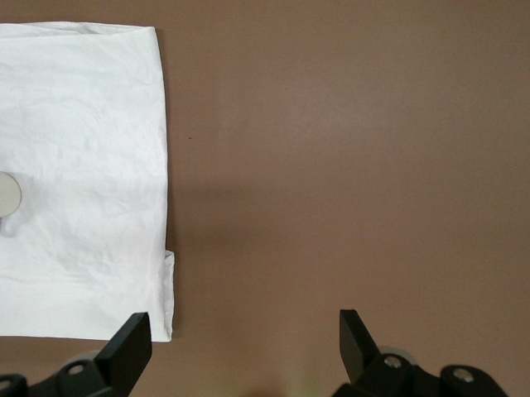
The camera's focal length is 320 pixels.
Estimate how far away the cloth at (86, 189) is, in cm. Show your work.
Actual span ~ 60.7 cm
Opposite edges: (86, 23), (86, 338)
Span in the image = 338 - 23 = 315 px
Distance = focal length * actual span / span in the image = 320 * 60.7 / 315 = 61.7 cm
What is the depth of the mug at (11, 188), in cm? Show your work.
Actual span ~ 7.2 cm
Opposite edges: (11, 175), (11, 214)
Span in the image = 214 - 175 = 39 px
Distance = focal length * actual span / span in the image = 320 * 7.2 / 39 = 59.1 cm
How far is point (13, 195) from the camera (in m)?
0.58
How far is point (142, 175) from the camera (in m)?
0.61
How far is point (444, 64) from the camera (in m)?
0.57
